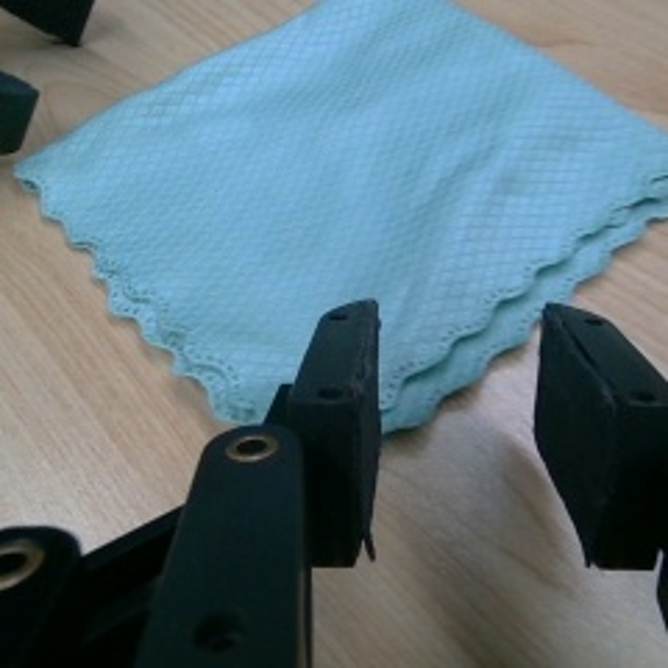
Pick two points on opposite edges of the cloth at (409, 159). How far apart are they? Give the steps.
True size ≈ 12.5 cm
Edges: (150, 341), (549, 61)
Apparent size = sqrt((549 - 150)^2 + (341 - 61)^2) = 487 px
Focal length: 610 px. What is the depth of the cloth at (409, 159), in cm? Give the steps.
Distance = focal length * true size / apparent size = 610 * 12.5 / 487 = 15.7 cm
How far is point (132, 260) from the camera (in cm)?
14.6
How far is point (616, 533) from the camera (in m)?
0.073
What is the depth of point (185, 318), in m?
0.136
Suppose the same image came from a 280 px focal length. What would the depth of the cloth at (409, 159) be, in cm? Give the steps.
Distance = focal length * true size / apparent size = 280 * 12.5 / 487 = 7.2 cm
